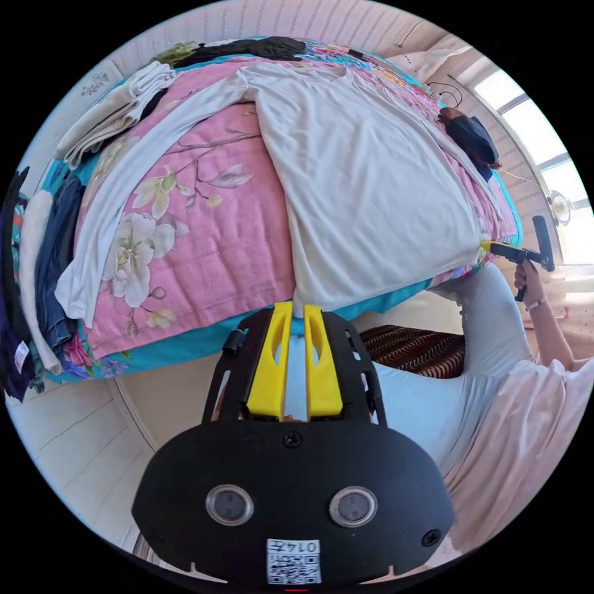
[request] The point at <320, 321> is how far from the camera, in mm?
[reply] It's about 104 millimeters away.
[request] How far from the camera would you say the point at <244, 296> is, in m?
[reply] The point at <244, 296> sits about 0.215 meters away.
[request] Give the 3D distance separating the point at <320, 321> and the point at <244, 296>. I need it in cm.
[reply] It comes to 13.9 centimeters.
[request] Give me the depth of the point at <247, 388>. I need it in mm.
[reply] It's roughly 66 millimeters from the lens.
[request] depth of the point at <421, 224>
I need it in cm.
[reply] About 25.5 centimeters.
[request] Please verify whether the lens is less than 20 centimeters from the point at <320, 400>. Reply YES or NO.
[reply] YES
